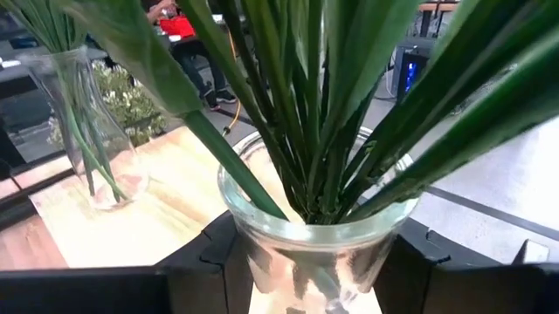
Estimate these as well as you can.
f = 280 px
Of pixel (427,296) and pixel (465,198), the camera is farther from pixel (465,198).
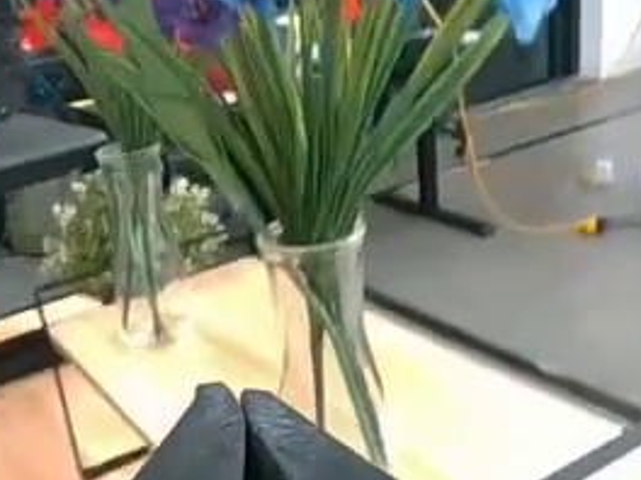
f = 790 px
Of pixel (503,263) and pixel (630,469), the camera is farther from pixel (503,263).
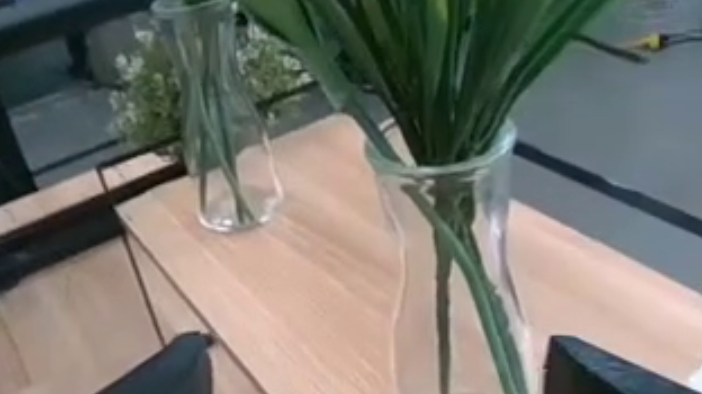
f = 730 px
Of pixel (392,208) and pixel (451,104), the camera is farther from pixel (392,208).
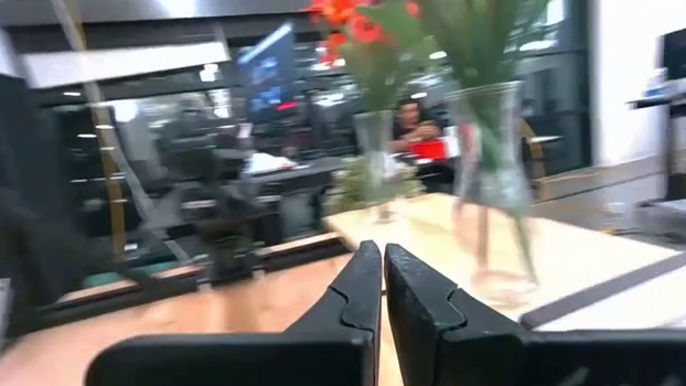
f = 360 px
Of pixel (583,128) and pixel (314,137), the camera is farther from pixel (583,128).
